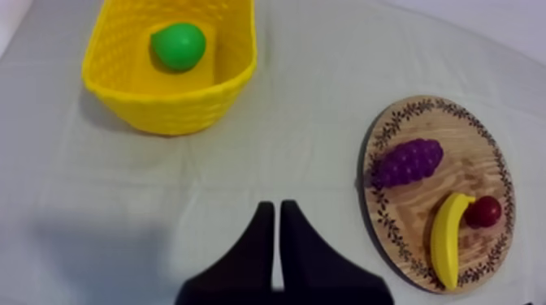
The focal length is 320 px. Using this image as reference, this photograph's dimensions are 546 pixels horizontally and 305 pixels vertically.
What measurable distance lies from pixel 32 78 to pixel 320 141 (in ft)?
1.554

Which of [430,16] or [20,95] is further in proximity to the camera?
[430,16]

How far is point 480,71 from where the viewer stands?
57.3 centimetres

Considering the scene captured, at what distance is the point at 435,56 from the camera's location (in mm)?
555

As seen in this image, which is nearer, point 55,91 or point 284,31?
point 55,91

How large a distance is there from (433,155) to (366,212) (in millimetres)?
122

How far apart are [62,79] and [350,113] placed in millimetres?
454

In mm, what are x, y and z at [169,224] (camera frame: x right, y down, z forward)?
(-125, 84, 362)

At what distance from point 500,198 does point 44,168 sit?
2.414ft

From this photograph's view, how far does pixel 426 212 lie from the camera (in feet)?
1.392

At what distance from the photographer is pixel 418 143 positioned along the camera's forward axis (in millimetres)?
391

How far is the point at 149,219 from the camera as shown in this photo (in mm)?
360

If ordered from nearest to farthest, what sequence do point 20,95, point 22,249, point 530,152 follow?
point 22,249 → point 20,95 → point 530,152

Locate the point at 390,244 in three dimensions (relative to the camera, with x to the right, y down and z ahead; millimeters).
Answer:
(157, 120, 387)

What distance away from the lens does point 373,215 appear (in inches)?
15.66

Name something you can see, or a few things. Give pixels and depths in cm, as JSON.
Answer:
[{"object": "pear", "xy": [178, 45], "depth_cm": 38.2}]

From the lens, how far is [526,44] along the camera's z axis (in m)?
0.624

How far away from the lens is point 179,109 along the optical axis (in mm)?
314
